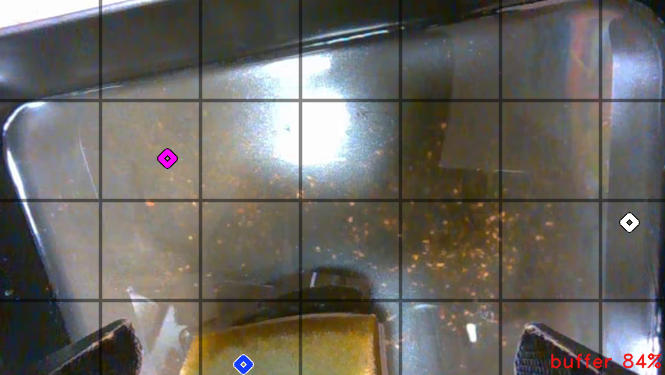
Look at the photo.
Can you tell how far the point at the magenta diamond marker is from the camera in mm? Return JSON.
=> {"value_mm": 111}
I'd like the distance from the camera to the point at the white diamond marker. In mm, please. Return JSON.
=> {"value_mm": 100}
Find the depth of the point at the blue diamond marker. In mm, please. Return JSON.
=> {"value_mm": 101}
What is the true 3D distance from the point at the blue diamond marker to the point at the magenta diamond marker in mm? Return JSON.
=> {"value_mm": 60}
